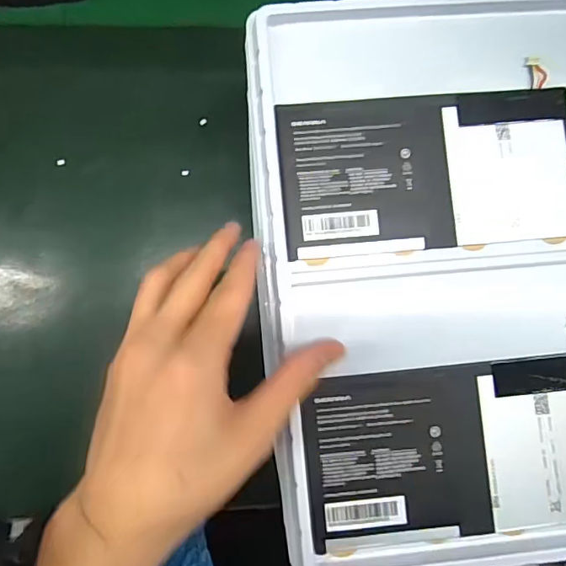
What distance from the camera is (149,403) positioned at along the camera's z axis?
0.215 metres

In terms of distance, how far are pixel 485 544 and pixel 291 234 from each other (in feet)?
0.651

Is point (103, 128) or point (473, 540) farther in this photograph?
point (103, 128)

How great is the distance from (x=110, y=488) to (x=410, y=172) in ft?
0.740

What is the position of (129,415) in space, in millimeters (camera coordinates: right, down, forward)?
(-69, 59, 219)

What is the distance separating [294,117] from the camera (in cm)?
27.5

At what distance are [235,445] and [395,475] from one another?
99mm

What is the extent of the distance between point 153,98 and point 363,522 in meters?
0.347

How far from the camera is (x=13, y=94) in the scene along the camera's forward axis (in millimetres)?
382

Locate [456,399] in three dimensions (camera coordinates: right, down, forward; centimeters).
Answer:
(9.7, 6.5, 27.4)

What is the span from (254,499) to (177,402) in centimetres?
14.9

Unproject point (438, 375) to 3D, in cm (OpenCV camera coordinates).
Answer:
(8.8, 5.2, 27.6)

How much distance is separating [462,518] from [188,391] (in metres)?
0.171

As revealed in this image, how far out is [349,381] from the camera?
26.9 centimetres

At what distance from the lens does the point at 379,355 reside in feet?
0.895

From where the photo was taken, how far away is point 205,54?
1.287 ft

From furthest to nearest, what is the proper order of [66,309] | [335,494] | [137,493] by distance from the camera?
[66,309] > [335,494] > [137,493]

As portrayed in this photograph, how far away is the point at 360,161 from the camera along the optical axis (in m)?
0.277

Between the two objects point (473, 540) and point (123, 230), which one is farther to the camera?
point (123, 230)

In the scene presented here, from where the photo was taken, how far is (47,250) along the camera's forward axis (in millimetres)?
381

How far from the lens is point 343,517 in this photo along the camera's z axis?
26.7cm

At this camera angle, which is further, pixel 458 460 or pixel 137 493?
pixel 458 460

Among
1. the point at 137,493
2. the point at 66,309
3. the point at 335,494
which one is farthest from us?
the point at 66,309
